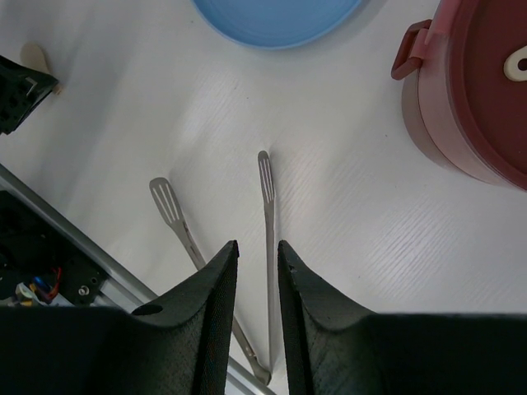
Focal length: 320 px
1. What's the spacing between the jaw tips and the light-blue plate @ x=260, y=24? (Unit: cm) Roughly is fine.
27
